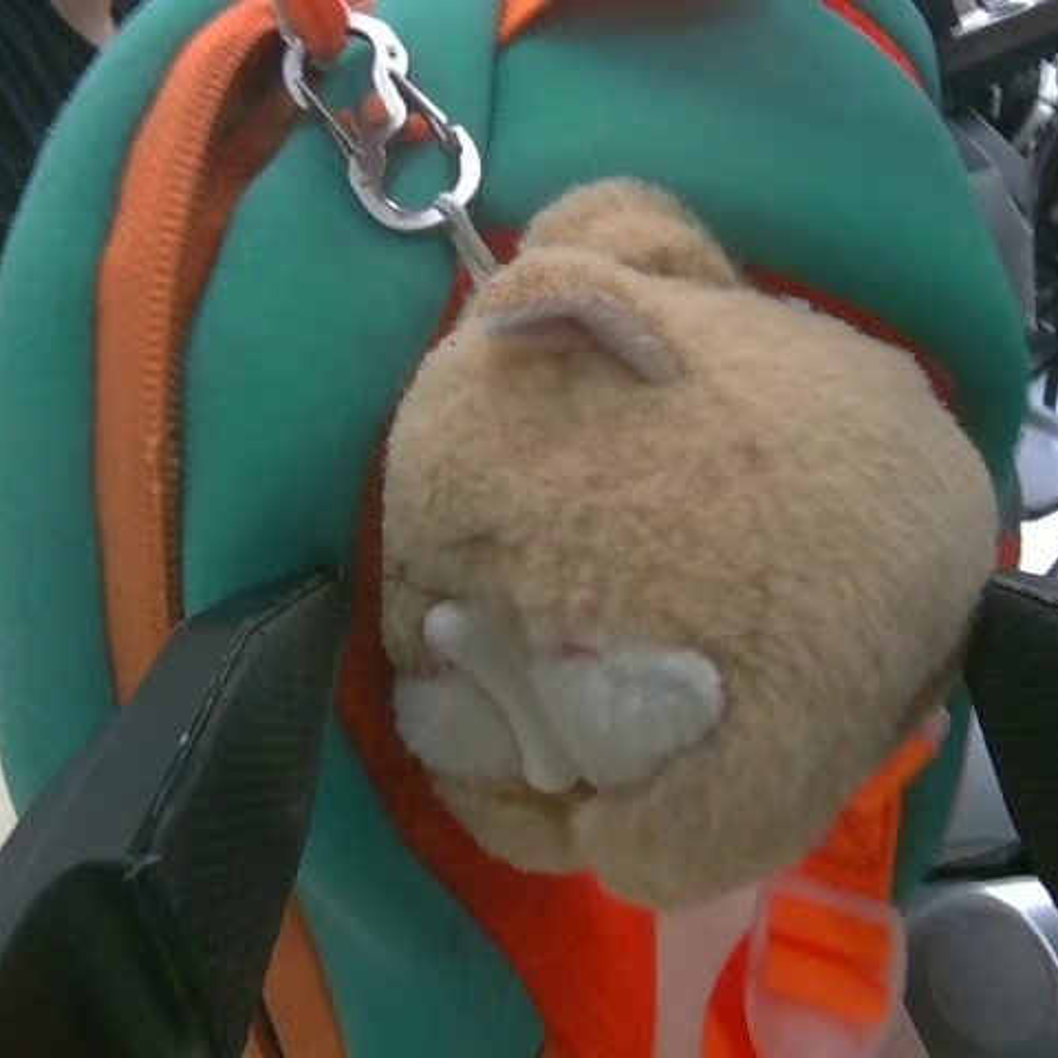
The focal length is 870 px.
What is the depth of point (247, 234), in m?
0.095
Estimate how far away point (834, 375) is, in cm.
8.7
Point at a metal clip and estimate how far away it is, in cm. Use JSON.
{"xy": [364, 148], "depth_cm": 9.9}
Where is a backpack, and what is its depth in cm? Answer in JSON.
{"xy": [208, 329], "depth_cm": 9.3}
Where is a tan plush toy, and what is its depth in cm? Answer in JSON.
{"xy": [688, 512], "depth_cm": 7.9}
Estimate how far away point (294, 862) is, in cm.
7.8
